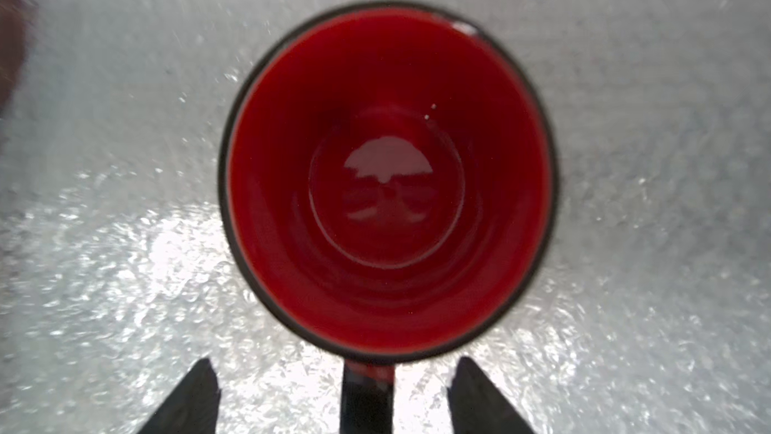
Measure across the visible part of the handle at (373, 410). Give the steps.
Physical size ≈ 1.5 cm
Opposite edges: (340, 409), (393, 411)
Size in the image = √((393 − 340)² + (411 − 409)²) = 53 px
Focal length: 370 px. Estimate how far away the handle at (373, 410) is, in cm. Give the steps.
Distance from the camera = focal length × physical size / size in the image = 370 × 1.5 / 53 = 10.5 cm
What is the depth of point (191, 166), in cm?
19.2
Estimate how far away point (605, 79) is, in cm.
17.1
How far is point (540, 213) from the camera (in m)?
0.09
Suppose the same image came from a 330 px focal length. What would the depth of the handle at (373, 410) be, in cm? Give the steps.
Distance from the camera = focal length × physical size / size in the image = 330 × 1.5 / 53 = 9.3 cm
